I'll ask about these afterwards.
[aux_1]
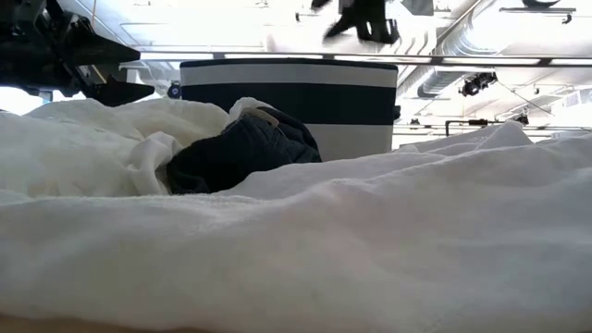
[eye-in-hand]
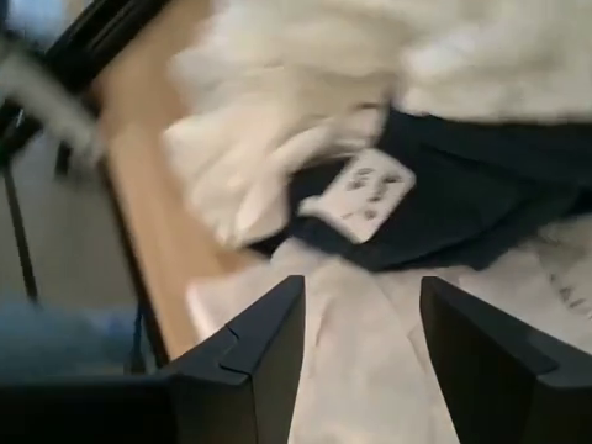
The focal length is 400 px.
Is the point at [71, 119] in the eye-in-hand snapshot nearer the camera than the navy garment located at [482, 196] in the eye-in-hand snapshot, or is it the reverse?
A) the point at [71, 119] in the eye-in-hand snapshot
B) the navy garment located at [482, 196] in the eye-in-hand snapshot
B)
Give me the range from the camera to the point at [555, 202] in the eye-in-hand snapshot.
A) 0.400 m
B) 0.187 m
B)
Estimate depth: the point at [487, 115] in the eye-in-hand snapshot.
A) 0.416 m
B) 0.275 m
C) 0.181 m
C)
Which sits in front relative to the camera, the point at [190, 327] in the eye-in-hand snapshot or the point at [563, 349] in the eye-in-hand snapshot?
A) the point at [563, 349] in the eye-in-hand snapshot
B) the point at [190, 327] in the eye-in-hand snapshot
A)
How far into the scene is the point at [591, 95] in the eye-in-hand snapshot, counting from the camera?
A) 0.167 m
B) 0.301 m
A)
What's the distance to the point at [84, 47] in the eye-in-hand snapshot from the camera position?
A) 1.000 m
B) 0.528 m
B)
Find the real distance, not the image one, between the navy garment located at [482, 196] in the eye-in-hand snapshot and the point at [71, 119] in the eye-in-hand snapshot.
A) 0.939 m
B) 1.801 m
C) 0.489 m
C)
